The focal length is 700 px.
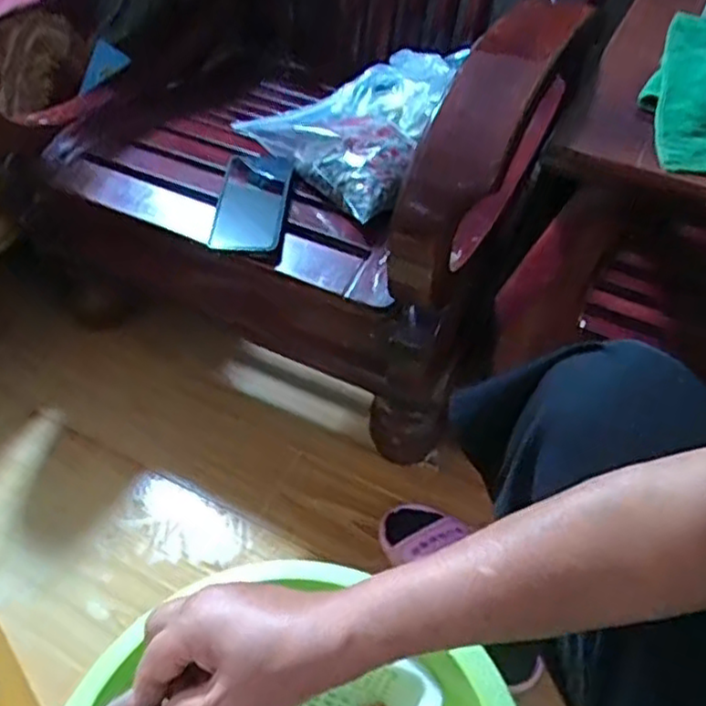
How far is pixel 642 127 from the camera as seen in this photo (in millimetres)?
610

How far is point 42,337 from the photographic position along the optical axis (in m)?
1.116

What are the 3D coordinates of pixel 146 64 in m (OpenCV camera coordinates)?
(-0.341, -0.477, 1.157)

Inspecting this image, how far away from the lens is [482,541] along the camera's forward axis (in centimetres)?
37.2

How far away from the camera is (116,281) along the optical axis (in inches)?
39.98

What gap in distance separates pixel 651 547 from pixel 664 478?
0.035 meters

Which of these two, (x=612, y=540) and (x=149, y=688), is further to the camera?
(x=149, y=688)

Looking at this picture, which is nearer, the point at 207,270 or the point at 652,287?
the point at 207,270

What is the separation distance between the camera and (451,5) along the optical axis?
42.33 inches

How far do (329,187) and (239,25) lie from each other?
48.8 centimetres

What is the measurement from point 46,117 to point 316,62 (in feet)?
1.635

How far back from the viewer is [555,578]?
0.348 meters

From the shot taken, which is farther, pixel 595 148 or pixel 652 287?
pixel 652 287

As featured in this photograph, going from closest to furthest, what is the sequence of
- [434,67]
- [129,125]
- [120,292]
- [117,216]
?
[117,216], [434,67], [120,292], [129,125]

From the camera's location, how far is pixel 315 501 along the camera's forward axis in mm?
912

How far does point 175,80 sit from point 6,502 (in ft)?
2.366

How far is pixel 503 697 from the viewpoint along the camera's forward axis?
1.902 feet

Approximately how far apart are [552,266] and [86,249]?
2.045 ft

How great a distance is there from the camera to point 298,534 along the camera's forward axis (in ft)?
2.925

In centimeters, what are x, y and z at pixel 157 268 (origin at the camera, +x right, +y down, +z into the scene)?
(-25.6, -11.0, 91.5)

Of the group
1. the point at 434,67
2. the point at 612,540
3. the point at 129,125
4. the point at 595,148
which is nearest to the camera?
the point at 612,540

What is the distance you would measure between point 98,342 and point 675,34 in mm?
903

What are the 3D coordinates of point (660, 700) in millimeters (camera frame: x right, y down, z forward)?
(205, 232, 467)
